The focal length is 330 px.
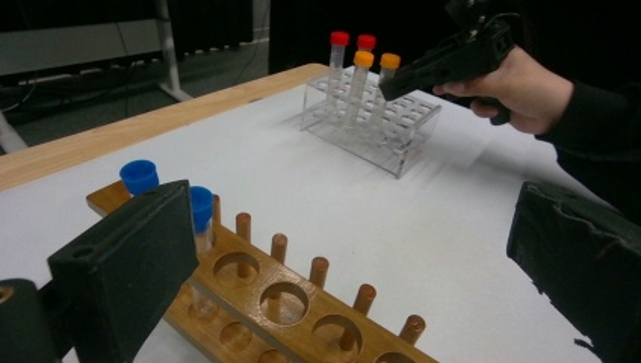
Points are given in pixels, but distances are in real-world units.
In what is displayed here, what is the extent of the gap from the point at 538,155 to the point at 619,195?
0.469 ft

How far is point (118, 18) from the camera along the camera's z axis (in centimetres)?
176.0

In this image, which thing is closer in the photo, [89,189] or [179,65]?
[89,189]

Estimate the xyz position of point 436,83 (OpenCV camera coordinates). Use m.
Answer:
(0.123, -0.105, 0.349)

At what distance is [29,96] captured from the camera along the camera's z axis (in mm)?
1591

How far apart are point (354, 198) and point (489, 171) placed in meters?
0.205

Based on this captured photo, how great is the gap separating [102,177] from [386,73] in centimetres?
32.4

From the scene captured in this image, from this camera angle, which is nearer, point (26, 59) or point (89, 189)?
point (89, 189)

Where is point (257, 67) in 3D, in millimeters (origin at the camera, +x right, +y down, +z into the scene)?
(-438, -800, 2283)

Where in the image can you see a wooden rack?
(333, 310)

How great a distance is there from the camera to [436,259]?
0.302 metres

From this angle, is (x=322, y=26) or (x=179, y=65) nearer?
(x=322, y=26)

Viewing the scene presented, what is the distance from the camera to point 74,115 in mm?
1537

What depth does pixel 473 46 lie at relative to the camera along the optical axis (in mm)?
323

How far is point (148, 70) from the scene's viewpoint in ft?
6.599

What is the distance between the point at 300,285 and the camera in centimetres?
16.4

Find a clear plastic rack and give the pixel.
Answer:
(408,155)

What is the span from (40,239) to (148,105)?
1628 millimetres

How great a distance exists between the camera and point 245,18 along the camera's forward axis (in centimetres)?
245.8
